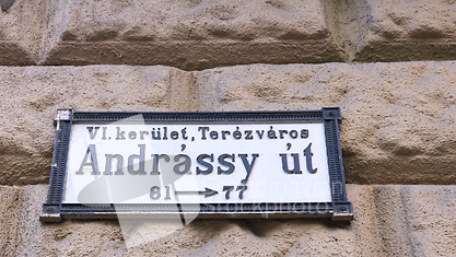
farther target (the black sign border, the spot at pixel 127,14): The spot at pixel 127,14.
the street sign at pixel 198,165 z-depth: 2.20m.
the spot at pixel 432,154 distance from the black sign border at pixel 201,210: 0.60m.
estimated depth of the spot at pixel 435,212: 2.15m.
